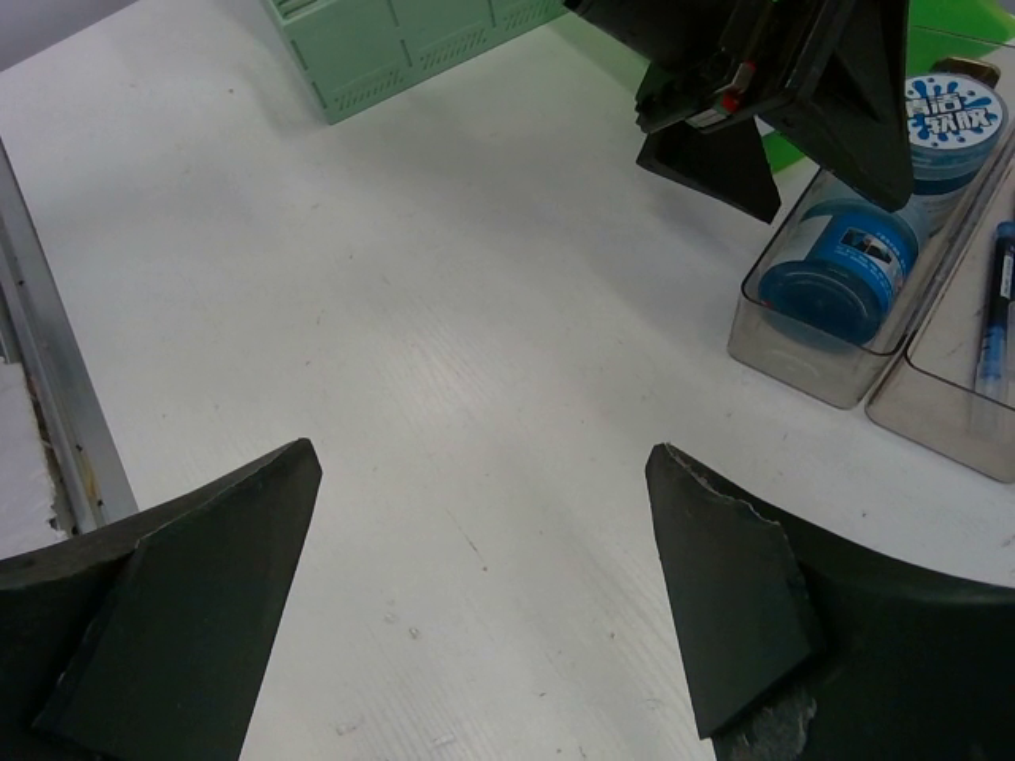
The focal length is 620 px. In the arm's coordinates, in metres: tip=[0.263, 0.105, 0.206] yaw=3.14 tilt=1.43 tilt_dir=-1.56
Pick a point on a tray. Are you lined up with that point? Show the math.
Tray: at (793, 355)
Where the gripper would land if lowered straight down: (549, 615)
Error right in the image ≈ 0.136 m
Error up in the image ≈ 0.120 m
Image right, in the arm's axes = (cos(yaw), sin(yaw)) = (cos(3.14), sin(3.14)) = (-1.000, 0.002)
Image up, in the arm's axes = (-sin(yaw), cos(yaw)) = (-0.002, -1.000)
Move = error right * image right + error up * image up = 0.136 * (-1.000, 0.002) + 0.120 * (-0.002, -1.000) = (-0.136, -0.120) m
Goal = tip + move = (0.263, 0.105) + (-0.136, -0.120) = (0.127, -0.015) m
Length of the move = sqrt((-0.136)^2 + (-0.120)^2) = 0.181 m
Lined up (within 0.02 m)? 0.181 >= 0.02, so no
